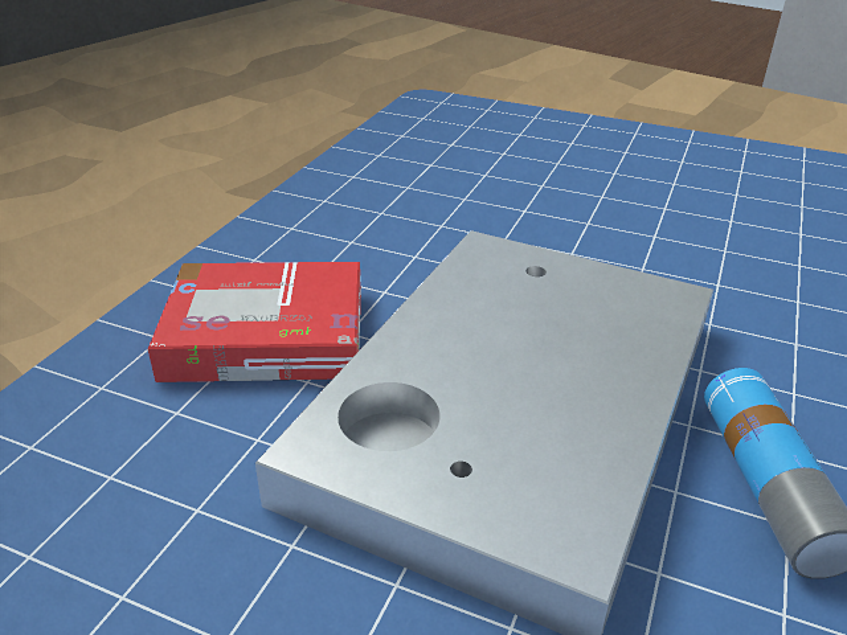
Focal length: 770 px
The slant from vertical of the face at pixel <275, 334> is 90°.
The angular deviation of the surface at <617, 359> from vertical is 90°.
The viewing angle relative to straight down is 55°.
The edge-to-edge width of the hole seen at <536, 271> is 0.8 centimeters.
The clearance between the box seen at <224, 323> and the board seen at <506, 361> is 0.4 centimeters.
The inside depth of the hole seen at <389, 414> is 1.4 centimeters.
